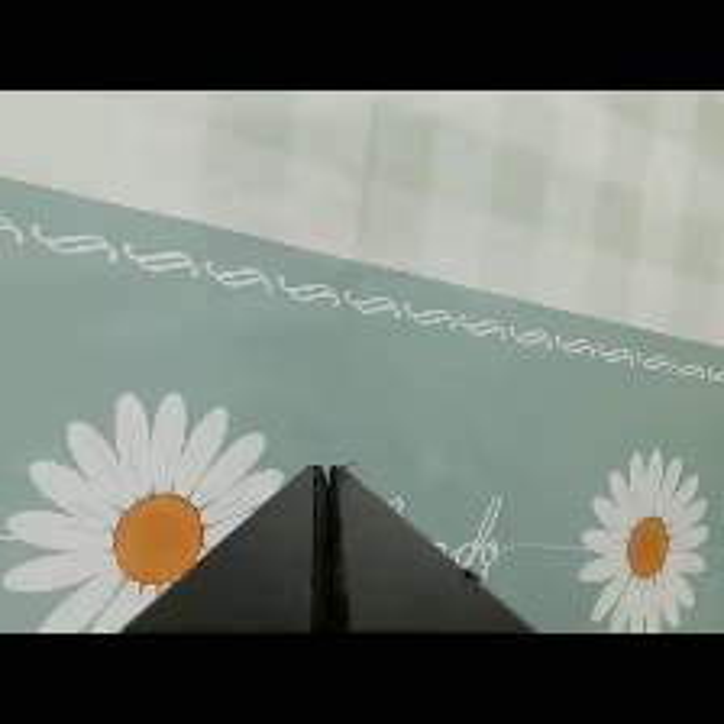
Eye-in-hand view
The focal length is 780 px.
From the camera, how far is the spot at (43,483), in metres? 0.293 metres
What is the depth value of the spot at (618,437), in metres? 0.458 metres
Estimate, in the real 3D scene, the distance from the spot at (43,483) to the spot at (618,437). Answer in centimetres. 32.2 centimetres
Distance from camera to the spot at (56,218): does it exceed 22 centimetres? Yes
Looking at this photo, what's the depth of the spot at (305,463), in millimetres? 351 millimetres
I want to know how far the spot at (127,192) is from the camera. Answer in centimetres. 30.6 centimetres
